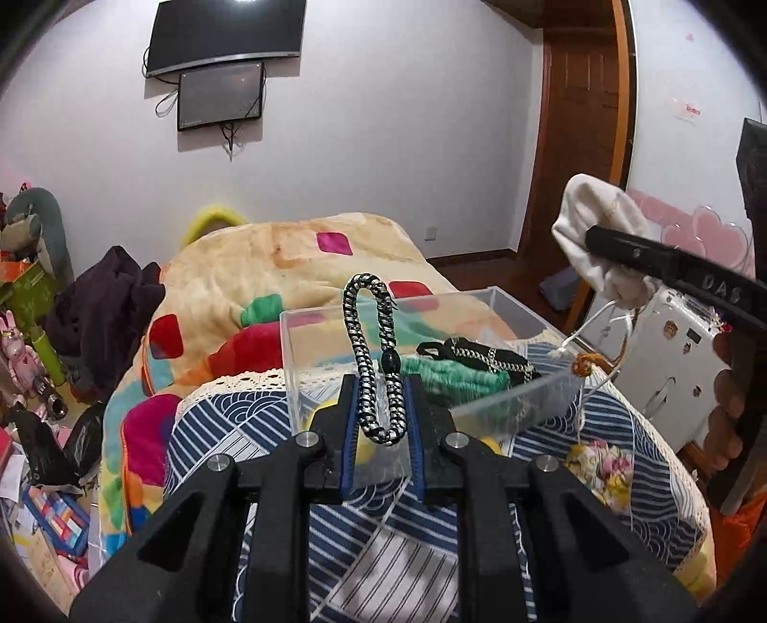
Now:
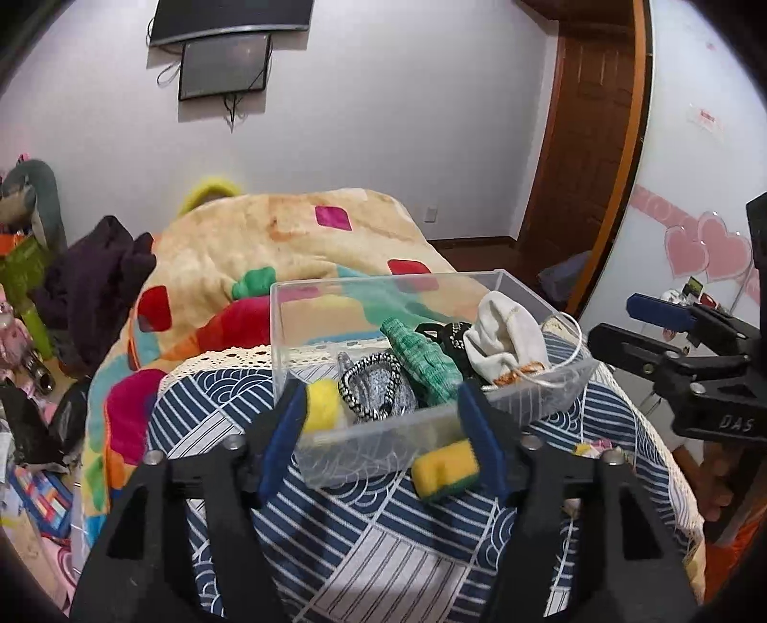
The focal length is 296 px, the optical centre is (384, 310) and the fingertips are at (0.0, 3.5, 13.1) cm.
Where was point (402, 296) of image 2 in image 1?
[404, 317]
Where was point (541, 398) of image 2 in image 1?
[534, 405]
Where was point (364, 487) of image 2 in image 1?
[372, 493]
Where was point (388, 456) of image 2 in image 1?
[394, 464]
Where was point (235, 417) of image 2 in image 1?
[252, 434]
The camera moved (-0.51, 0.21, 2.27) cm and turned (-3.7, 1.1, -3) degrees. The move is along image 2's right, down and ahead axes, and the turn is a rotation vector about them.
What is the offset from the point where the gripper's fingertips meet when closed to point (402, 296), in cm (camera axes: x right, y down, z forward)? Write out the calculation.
Match in image 1: (404, 317)
Lens distortion: small
Without the rotation = (404, 317) rotated by (3.7, -1.1, 3) degrees = (398, 299)
Disparity in x = 398 - 402 = -4 px, too small to triangulate
Depth ≈ 29.9 cm
Right of the camera = (x - centre x) × depth / focal length = (402 - 384) × 29.9 / 296 = 1.8 cm
Down from the camera = (y - centre y) × depth / focal length = (296 - 310) × 29.9 / 296 = -1.4 cm
Offset = (right, down, depth) - fingertips = (1.8, -1.4, 29.9) - (0.0, 3.5, 13.1) = (1.8, -4.9, 16.8) cm
Would closing now pinch that exact spot? no
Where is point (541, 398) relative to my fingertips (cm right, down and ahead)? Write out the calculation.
Match in image 1: (534, 405)
Lens distortion: too large to triangulate
Depth ≈ 19.5 cm
Right of the camera ≈ 11.9 cm
Down from the camera ≈ 6.7 cm
Offset = (right, down, depth) - fingertips = (11.9, 6.7, 19.5) - (0.0, 3.5, 13.1) = (11.9, 3.2, 6.4) cm
Would closing now pinch that exact spot? no
